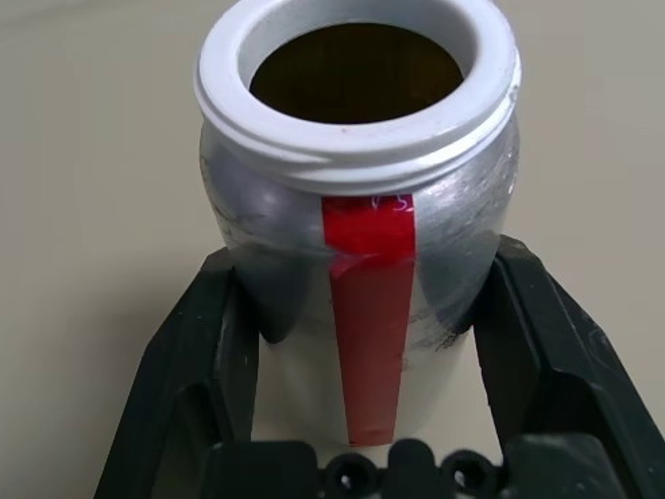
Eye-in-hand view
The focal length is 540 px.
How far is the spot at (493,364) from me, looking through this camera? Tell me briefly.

Depth: 10.0 centimeters.

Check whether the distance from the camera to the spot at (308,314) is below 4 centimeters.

No

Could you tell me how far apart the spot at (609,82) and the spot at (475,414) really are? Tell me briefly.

~16.6 centimeters

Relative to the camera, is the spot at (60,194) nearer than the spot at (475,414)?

No

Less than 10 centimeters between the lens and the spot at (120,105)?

No

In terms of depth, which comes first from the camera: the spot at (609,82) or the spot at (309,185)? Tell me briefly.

the spot at (309,185)

